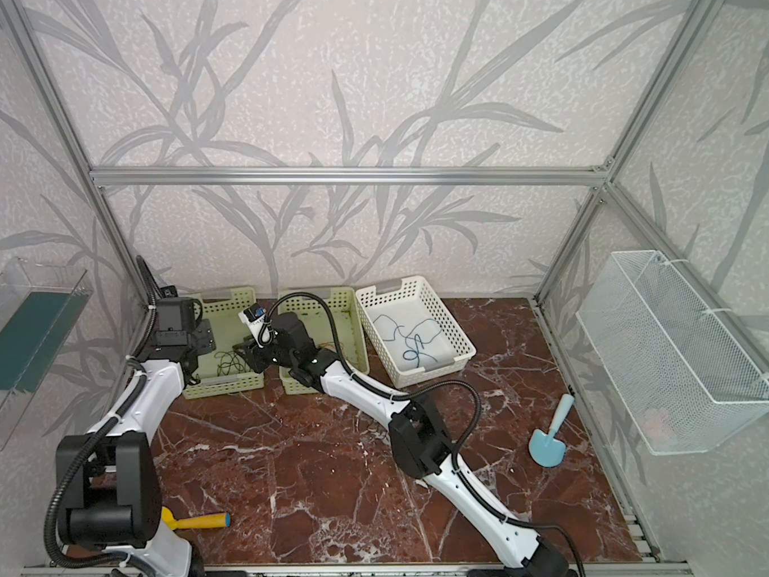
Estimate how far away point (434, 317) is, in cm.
115.3
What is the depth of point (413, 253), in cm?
117.6
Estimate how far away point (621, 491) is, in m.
0.917
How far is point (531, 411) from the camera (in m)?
1.003
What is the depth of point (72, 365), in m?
0.940
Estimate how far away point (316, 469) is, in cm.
90.6
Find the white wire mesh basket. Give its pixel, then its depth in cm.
(685, 378), 64.1 cm
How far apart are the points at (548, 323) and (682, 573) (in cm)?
66.1
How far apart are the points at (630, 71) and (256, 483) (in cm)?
112.5
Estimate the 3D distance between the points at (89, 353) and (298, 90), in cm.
76.7
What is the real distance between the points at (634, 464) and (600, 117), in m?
0.758
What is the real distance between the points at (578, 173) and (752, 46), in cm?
32.6
